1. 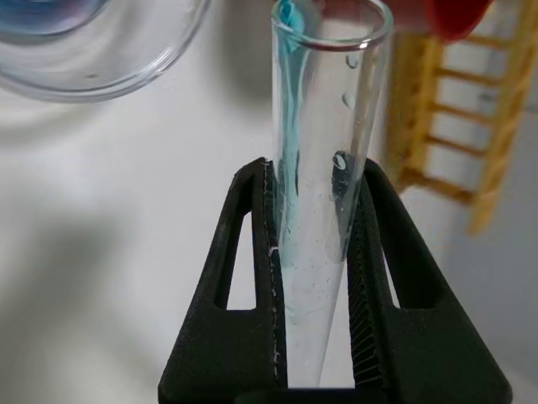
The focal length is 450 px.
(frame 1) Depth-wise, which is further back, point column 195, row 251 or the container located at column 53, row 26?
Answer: point column 195, row 251
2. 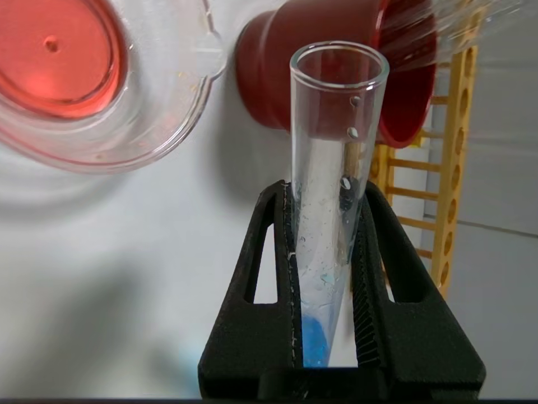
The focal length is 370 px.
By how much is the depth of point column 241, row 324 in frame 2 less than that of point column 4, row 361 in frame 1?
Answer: 92 mm
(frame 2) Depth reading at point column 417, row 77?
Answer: 206 mm
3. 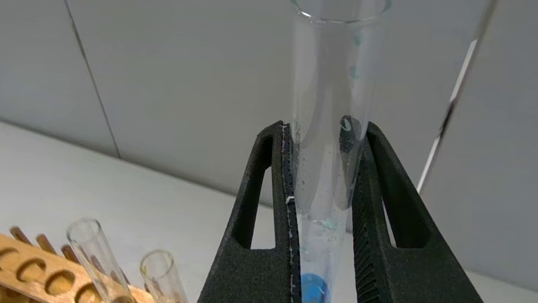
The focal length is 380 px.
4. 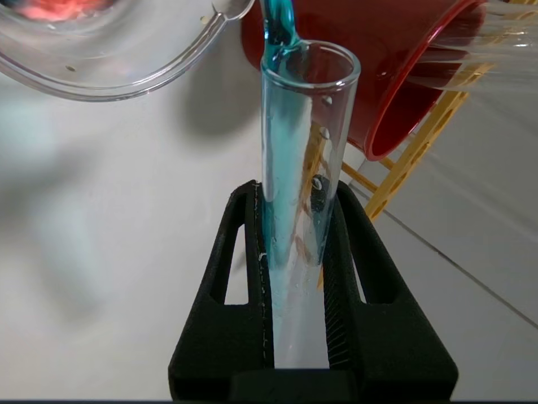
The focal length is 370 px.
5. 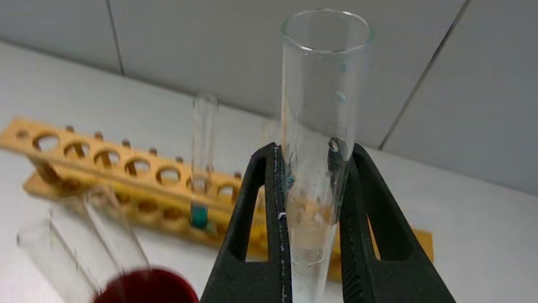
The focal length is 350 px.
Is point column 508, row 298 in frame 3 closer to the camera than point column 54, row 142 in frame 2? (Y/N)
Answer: N
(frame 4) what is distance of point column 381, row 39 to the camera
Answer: 141 mm
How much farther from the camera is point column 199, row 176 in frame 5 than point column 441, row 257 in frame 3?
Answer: 195 mm
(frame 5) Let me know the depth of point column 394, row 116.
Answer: 464 mm
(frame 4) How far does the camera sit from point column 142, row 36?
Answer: 150 mm
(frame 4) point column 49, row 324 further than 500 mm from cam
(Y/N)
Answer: N
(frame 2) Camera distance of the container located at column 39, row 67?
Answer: 139 mm
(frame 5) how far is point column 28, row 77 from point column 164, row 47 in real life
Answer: 203 mm
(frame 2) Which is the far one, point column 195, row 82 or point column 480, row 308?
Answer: point column 480, row 308
